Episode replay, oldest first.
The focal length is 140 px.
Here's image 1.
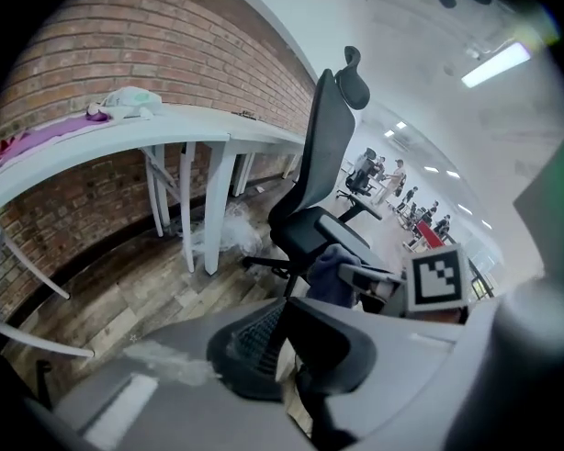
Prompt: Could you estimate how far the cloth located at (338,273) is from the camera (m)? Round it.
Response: 0.23

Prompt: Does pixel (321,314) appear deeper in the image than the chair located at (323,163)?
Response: no

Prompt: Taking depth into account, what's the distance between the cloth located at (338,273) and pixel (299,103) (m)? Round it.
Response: 1.85

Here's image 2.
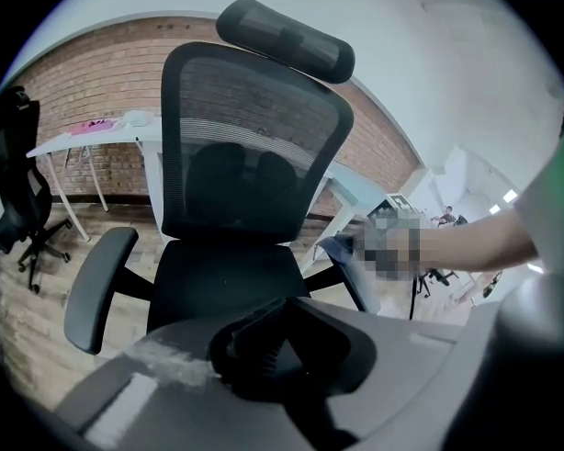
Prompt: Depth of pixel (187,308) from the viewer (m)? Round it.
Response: 0.28

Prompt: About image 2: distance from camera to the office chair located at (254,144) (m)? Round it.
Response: 0.31

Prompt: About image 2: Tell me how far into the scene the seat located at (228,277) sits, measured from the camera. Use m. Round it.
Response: 0.39

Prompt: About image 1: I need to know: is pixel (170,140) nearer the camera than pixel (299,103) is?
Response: yes

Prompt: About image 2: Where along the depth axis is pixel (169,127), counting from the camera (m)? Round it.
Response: 0.23

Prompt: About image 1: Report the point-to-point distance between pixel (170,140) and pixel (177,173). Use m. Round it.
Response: 0.78

